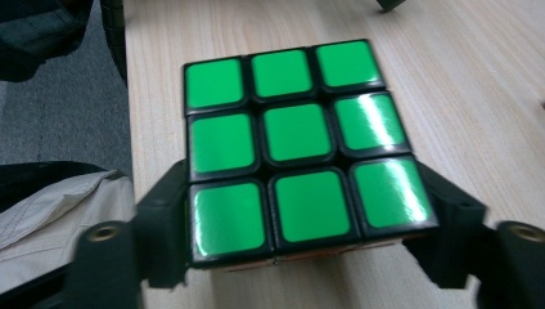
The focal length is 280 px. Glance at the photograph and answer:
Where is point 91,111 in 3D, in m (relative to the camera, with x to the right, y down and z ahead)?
(-0.597, -0.142, 0.921)

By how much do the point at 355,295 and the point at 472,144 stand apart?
8.9 cm

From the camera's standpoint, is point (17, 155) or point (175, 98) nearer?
point (175, 98)

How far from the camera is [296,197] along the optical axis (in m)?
0.060

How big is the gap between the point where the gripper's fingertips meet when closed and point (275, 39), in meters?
0.087

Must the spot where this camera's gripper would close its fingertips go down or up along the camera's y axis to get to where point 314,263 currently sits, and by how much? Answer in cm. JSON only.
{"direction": "down", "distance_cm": 3.7}

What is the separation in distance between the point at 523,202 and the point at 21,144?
118.6cm

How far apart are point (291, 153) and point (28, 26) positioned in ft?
0.603

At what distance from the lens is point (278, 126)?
0.067 meters

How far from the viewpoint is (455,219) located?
62 millimetres

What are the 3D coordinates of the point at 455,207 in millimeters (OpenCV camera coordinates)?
(41, 12, 62)

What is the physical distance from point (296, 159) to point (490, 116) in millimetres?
128

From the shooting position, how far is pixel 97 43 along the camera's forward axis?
1.039 meters

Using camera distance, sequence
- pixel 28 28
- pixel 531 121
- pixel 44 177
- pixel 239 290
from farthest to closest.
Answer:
pixel 44 177, pixel 28 28, pixel 531 121, pixel 239 290

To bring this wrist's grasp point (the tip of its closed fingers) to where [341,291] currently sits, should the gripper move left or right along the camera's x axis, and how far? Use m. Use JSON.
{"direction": "right", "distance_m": 0.018}

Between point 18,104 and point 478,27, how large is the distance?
4.124 ft

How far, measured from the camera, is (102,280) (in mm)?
50

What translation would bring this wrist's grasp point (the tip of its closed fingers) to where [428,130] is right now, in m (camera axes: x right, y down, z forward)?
(0.067, -0.018, 0.022)

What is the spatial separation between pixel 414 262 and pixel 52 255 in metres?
0.187

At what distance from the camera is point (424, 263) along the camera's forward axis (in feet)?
0.232

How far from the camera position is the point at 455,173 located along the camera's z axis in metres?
0.125

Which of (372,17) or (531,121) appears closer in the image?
(531,121)

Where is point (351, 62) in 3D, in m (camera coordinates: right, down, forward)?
(0.021, -0.024, 0.073)

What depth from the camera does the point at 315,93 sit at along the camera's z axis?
7.0 centimetres

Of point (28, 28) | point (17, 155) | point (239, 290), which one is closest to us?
point (239, 290)

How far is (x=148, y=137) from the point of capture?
0.449 feet

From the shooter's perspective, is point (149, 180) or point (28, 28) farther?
point (28, 28)
